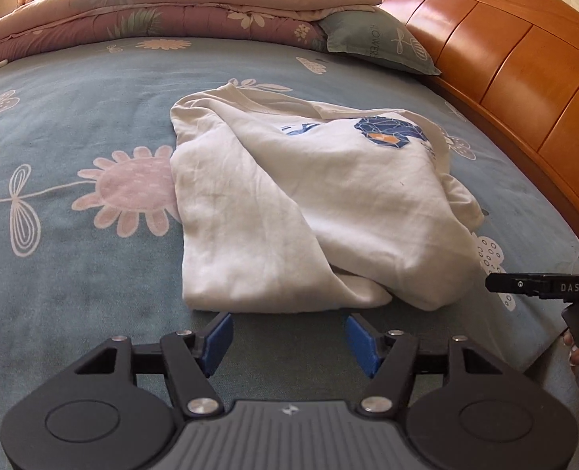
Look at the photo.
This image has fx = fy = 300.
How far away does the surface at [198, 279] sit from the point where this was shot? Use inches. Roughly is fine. 7
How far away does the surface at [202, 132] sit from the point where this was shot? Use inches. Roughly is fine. 12
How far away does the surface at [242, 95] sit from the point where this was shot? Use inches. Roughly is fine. 16
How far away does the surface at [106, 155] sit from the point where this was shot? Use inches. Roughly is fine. 11
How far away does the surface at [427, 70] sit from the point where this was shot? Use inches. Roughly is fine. 34
